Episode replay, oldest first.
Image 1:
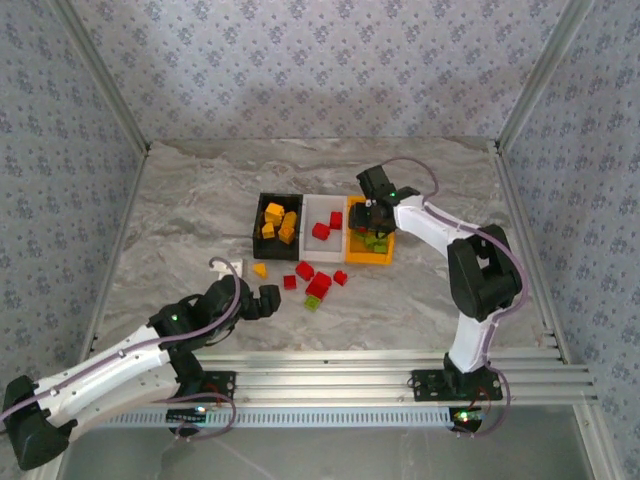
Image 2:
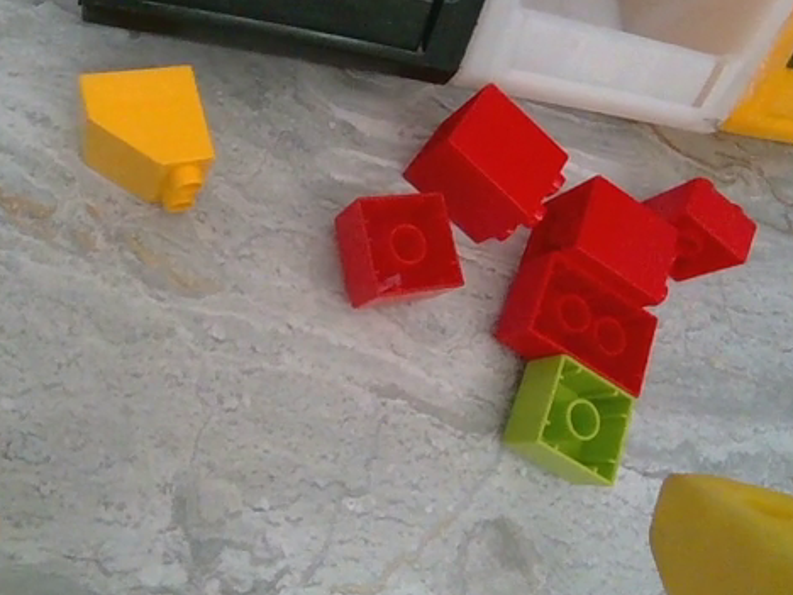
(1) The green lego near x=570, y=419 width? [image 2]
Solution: approx. 3.7 cm
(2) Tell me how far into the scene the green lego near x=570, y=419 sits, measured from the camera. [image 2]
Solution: approx. 21.3 cm
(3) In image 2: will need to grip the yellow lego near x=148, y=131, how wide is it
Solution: approx. 3.8 cm
